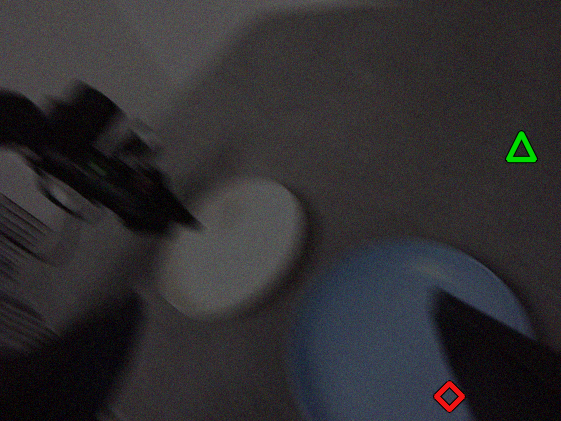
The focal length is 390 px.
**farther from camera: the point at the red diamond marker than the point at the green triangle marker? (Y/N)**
N

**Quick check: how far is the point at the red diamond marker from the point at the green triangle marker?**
~27.4 centimeters

